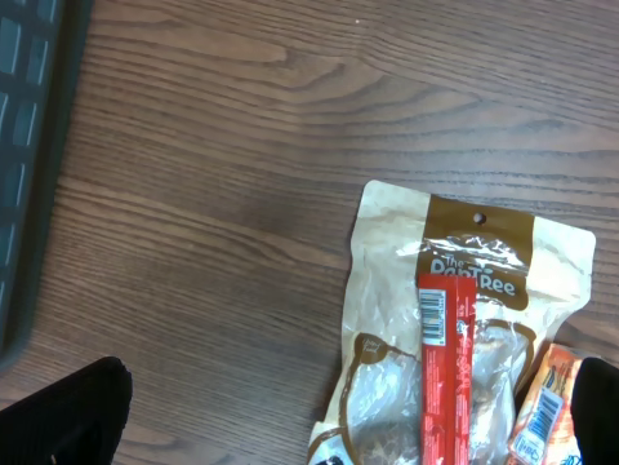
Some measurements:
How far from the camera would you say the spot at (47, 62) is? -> 25.9 cm
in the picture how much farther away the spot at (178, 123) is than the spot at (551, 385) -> 5.3 cm
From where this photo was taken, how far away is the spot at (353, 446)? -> 26.9 cm
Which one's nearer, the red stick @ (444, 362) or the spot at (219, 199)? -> the red stick @ (444, 362)
